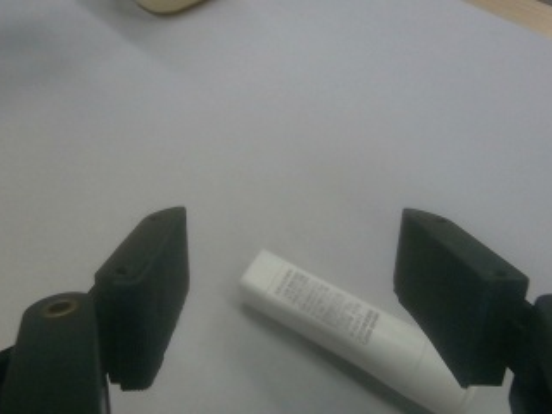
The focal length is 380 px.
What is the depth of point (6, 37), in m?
0.280
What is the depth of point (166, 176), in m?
0.202
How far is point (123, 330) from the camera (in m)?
0.067
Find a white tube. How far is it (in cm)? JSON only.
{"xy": [366, 335], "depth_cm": 13.2}
